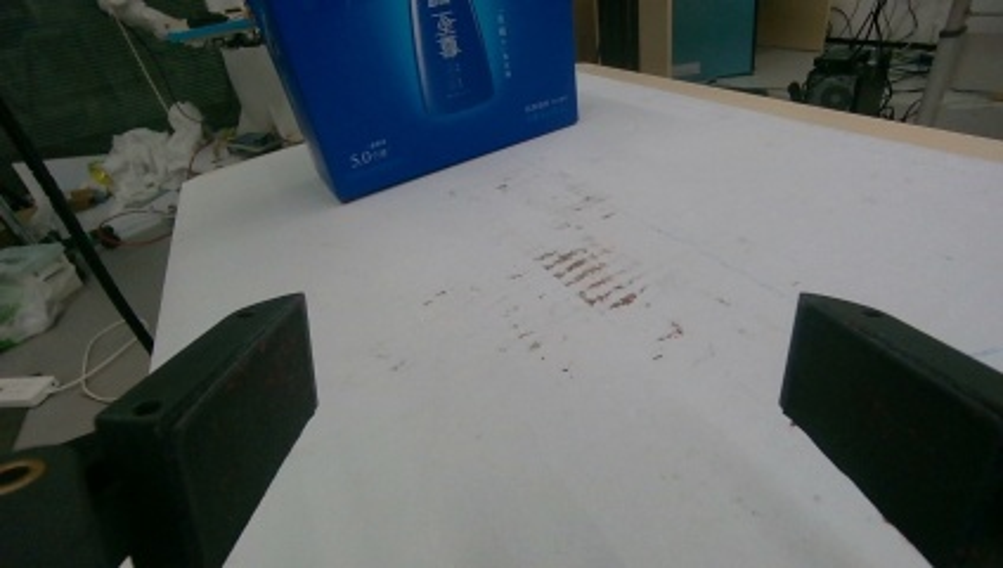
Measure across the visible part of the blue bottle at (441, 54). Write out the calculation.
True size: about 5.7 cm
Endpoints: (418, 59), (483, 47)
Size in pixels = sqrt((483 - 418)^2 + (59 - 47)^2) = 66 px
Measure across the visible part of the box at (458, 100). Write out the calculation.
True size: about 25.6 cm
Endpoints: (292, 100), (576, 100)
Size in pixels = 576 - 292 = 284 px
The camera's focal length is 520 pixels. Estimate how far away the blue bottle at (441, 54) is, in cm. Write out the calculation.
Depth = focal length * true size / size in pixels = 520 * 5.7 / 66 = 44.9 cm
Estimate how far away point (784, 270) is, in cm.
26.5
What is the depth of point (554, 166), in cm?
43.0
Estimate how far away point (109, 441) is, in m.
0.057
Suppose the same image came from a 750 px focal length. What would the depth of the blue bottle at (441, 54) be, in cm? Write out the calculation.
Depth = focal length * true size / size in pixels = 750 * 5.7 / 66 = 64.8 cm
